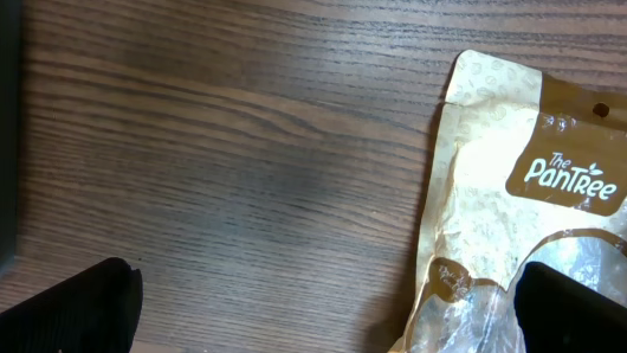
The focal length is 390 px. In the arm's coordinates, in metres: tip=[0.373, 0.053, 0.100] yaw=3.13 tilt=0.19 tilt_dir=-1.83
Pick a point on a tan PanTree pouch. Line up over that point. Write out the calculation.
Tan PanTree pouch: pixel (562, 190)
Going straight down, the gripper lands at: (306, 155)
Error right in the picture ≈ 0.132 m
Error up in the picture ≈ -0.015 m
Picture right, in the arm's axes = (cos(yaw), sin(yaw)) = (cos(3.13), sin(3.13)) = (-1.000, 0.012)
Picture up, in the arm's axes = (-sin(yaw), cos(yaw)) = (-0.012, -1.000)
Move = error right * picture right + error up * picture up = 0.132 * (-1.000, 0.012) + (-0.015) * (-0.012, -1.000) = (-0.132, 0.017) m
Goal = tip + move = (0.373, 0.053) + (-0.132, 0.017) = (0.241, 0.070) m
Length of the move = sqrt((-0.132)^2 + 0.017^2) = 0.133 m
Lined up before moving (within 0.02 m)? 0.133 >= 0.02, so no
